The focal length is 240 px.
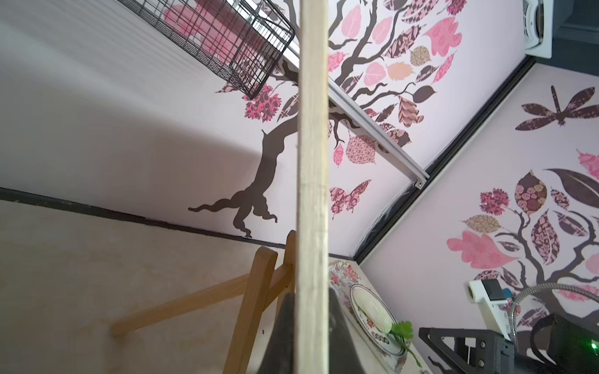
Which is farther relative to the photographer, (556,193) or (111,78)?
(556,193)

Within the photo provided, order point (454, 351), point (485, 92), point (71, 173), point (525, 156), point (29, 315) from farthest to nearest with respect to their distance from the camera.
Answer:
1. point (485, 92)
2. point (525, 156)
3. point (71, 173)
4. point (454, 351)
5. point (29, 315)

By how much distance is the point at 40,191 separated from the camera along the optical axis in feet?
1.315

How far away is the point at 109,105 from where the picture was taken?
0.383m

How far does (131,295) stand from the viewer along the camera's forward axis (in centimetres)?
36.8

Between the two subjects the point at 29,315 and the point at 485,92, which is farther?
the point at 485,92

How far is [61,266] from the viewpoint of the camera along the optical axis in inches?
13.35

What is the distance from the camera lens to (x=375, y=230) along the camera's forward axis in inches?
40.44

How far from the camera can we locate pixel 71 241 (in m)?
0.370

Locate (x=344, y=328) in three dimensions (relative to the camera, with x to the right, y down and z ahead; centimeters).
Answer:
(1.4, 4.2, 7.7)

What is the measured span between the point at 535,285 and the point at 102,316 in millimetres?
993

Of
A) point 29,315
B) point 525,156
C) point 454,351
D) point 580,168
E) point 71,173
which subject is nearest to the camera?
point 29,315

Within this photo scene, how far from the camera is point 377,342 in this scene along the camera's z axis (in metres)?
0.642

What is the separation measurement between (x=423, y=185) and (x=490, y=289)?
59.0cm

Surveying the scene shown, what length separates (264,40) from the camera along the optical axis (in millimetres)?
396

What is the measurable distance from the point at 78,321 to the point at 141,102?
30.5 centimetres

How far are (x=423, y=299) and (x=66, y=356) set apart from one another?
3.033ft

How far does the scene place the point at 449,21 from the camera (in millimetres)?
578

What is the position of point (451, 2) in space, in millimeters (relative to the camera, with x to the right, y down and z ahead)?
(375, -425, 548)

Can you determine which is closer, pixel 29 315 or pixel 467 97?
pixel 29 315

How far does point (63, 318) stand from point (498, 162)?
1116mm

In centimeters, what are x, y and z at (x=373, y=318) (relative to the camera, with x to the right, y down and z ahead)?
(21.5, 35.1, 69.8)

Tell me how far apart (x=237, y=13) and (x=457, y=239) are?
908mm
